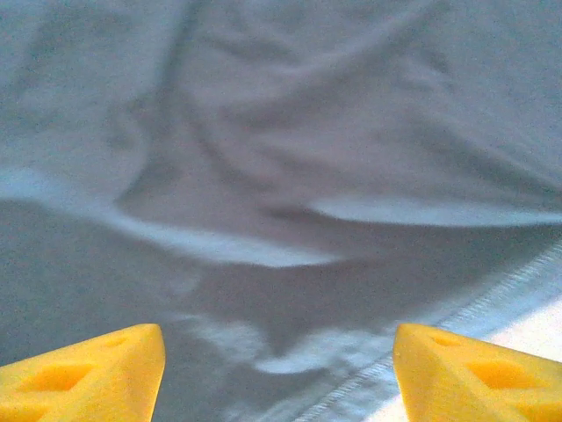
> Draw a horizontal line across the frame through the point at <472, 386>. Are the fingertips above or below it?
above
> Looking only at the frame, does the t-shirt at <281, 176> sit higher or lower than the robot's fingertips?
higher
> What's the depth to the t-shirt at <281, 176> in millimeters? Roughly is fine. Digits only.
187
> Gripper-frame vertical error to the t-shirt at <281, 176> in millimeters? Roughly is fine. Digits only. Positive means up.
8
